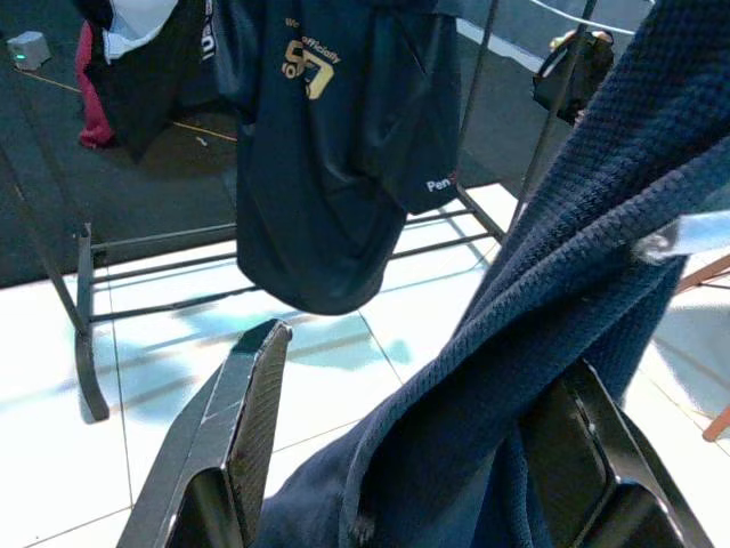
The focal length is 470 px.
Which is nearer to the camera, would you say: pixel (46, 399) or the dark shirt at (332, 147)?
The dark shirt at (332, 147).
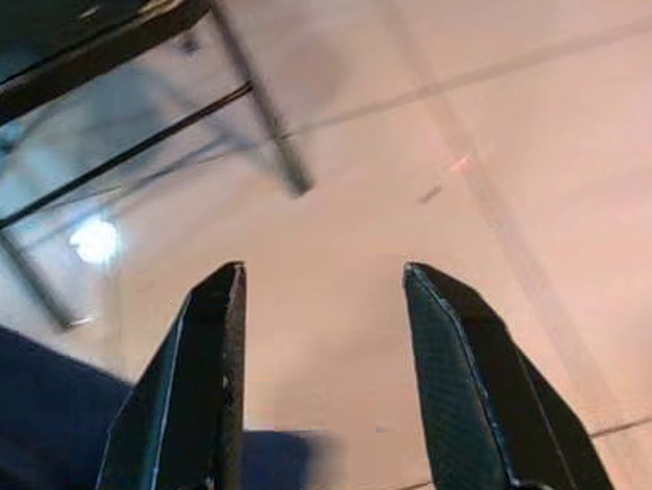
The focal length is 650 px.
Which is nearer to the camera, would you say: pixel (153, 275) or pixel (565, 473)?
Pixel (565, 473).
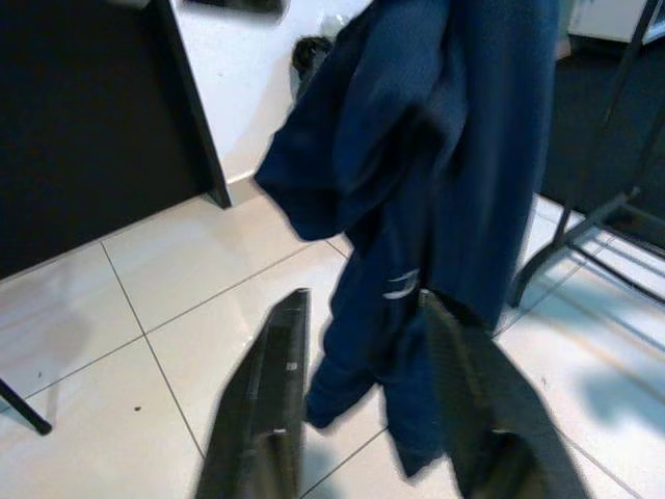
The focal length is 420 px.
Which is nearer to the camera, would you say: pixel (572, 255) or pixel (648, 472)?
Pixel (648, 472).
